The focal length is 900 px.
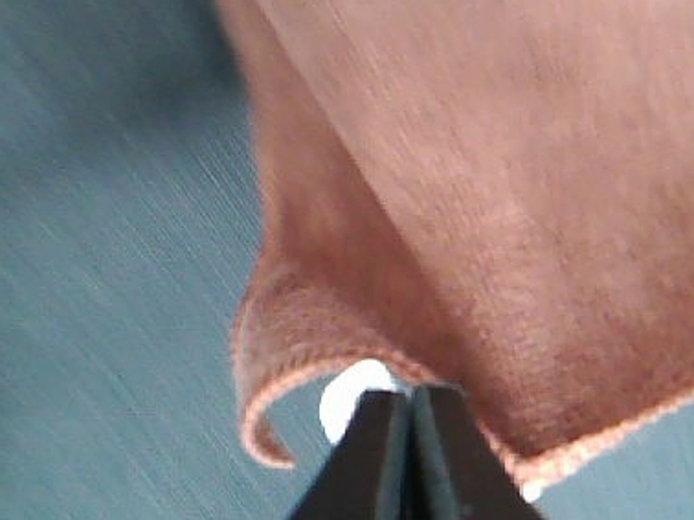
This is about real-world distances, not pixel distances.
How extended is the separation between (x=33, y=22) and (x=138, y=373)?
0.316 feet

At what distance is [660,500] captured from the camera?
0.289 m

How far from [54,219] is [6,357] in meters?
0.042

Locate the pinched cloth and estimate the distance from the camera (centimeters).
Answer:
(590, 184), 23.9 centimeters

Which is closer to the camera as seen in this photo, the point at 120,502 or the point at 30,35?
the point at 30,35

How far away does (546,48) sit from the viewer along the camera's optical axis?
0.226m

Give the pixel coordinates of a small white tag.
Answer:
[342,401]

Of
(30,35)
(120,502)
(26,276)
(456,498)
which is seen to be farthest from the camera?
(120,502)

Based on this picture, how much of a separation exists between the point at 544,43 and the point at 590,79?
0.016 m

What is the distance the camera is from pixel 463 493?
90 millimetres

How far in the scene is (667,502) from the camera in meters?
0.290

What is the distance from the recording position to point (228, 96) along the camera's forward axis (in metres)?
0.229

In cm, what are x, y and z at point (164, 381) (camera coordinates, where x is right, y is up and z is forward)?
(-5.0, -3.3, 25.7)

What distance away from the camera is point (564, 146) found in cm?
23.5

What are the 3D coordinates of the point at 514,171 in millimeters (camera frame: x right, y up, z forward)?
(44, 23, 237)

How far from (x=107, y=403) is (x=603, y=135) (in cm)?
15.4

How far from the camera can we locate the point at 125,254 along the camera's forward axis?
242 mm

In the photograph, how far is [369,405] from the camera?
11.1 centimetres

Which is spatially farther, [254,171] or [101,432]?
[101,432]
